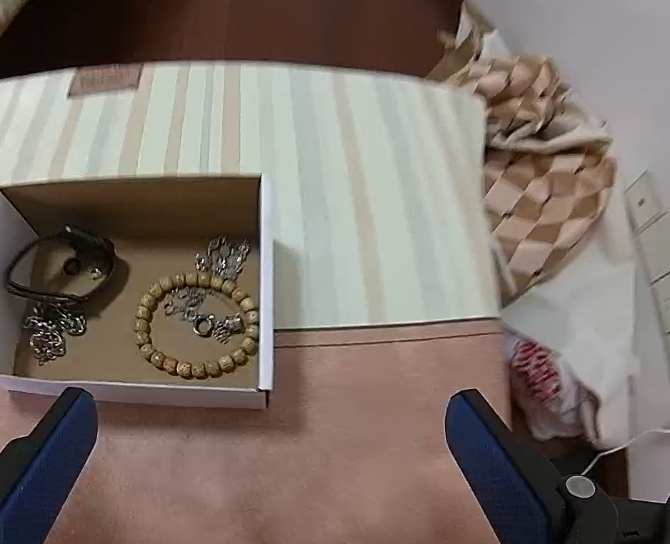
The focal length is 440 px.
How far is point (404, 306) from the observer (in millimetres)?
293

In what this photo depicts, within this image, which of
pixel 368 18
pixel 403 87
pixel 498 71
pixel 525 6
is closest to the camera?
pixel 403 87

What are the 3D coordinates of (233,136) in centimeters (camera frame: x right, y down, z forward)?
(-8.0, -11.0, 33.5)

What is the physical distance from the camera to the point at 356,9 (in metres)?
1.18

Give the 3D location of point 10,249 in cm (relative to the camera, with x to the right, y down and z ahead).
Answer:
(-20.7, -1.5, 22.8)

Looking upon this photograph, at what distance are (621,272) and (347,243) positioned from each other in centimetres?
59.4

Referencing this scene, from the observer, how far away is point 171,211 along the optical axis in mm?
257

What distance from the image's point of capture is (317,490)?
23.6 cm

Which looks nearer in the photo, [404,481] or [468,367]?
[404,481]

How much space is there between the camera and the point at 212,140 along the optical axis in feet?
1.08

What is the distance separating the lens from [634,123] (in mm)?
618

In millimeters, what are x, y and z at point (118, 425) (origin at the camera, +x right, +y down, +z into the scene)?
(-128, 95, 232)

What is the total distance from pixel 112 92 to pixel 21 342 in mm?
240

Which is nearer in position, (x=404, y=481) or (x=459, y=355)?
(x=404, y=481)

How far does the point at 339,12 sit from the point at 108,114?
3.529ft

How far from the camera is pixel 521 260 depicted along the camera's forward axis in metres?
0.64

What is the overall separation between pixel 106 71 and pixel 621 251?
2.596 feet

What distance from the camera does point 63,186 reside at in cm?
22.2

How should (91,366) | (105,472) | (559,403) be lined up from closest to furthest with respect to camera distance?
(105,472) < (91,366) < (559,403)

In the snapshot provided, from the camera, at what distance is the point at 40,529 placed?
0.212 feet

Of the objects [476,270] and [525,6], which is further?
[525,6]

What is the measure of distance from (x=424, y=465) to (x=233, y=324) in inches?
5.88

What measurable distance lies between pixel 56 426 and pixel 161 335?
18.5 centimetres
